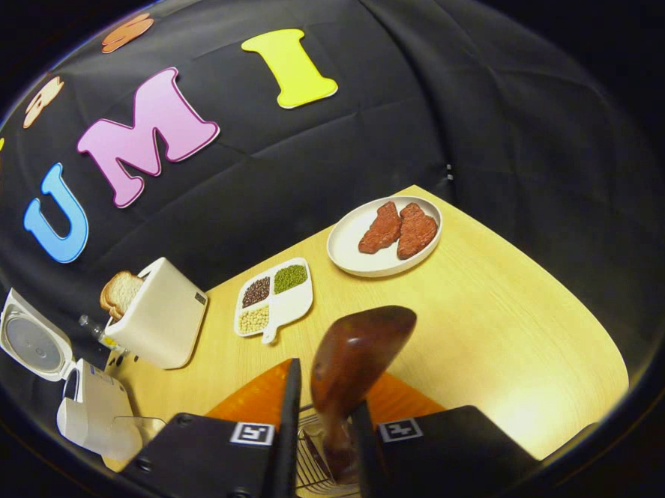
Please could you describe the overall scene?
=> A gripper holds a dark brown, glossy utensil over a light wooden table set with kitchen items. On the table are a plate with two reddish-brown pieces of meat, a white divided dish of beans or grains, a white toaster and a white appliance with an open lid. Behind it hangs a black cloth decorated with colorful letters.
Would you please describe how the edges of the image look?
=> The view has a wide fisheye distortion, with the corners fading to black.
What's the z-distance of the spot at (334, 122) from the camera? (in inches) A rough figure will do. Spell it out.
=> Twenty inches
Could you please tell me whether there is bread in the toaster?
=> Yes, there is.
